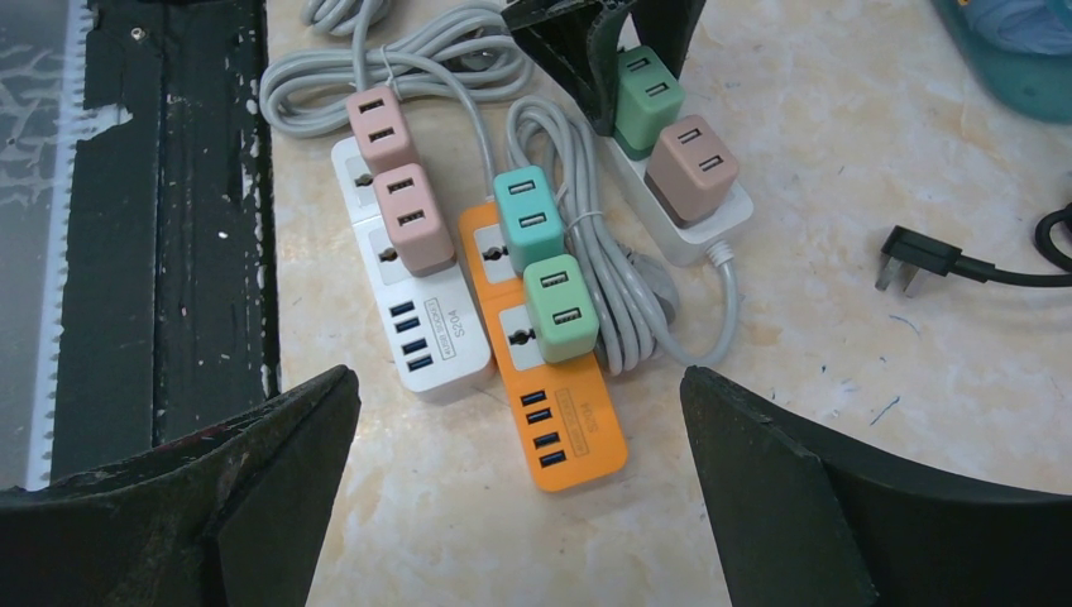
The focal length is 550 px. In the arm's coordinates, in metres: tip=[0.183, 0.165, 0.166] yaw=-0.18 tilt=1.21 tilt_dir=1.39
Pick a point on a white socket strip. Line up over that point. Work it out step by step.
White socket strip: pixel (440, 350)
Where the gripper would land: (522, 434)
Error right in the image ≈ -0.043 m
Error up in the image ≈ 0.042 m
Image right, in the arm's axes = (cos(yaw), sin(yaw)) = (cos(-0.18), sin(-0.18)) = (0.984, -0.179)
Image up, in the arm's axes = (-sin(yaw), cos(yaw)) = (0.179, 0.984)
Move = error right * image right + error up * image up = -0.043 * (0.984, -0.179) + 0.042 * (0.179, 0.984) = (-0.035, 0.049) m
Target = tip + move = (0.183, 0.165) + (-0.035, 0.049) = (0.148, 0.214) m
Length of the move = sqrt((-0.035)^2 + 0.049^2) = 0.060 m
Already lined up (within 0.02 m)? 0.060 >= 0.02, so no
